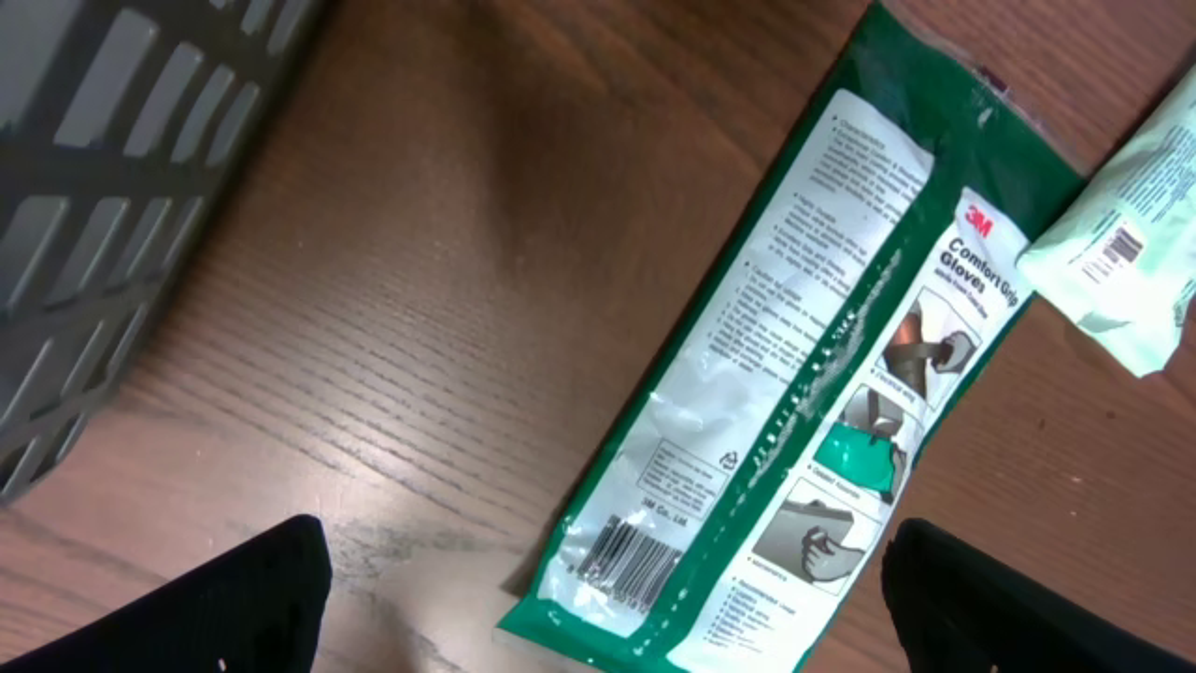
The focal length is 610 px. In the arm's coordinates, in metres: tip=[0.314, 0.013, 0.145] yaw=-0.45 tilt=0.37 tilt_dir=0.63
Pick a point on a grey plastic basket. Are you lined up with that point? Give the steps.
Grey plastic basket: at (139, 77)
Where the gripper would land: (531, 369)
Gap right in the picture ≈ -0.080 m
Gap up in the picture ≈ 0.079 m
Picture right, in the arm's axes = (cos(yaw), sin(yaw)) = (cos(-0.45), sin(-0.45)) = (0.900, -0.435)
Picture up, in the arm's axes = (-sin(yaw), cos(yaw)) = (0.435, 0.900)
Move = gap right × picture right + gap up × picture up = -0.080 × (0.900, -0.435) + 0.079 × (0.435, 0.900) = (-0.038, 0.106) m
Target = tip + move = (0.314, 0.013) + (-0.038, 0.106) = (0.276, 0.119) m
Distance to move = √((-0.038)² + 0.106²) = 0.113 m
Lined up (within 0.02 m)? 0.113 ≥ 0.02, so no
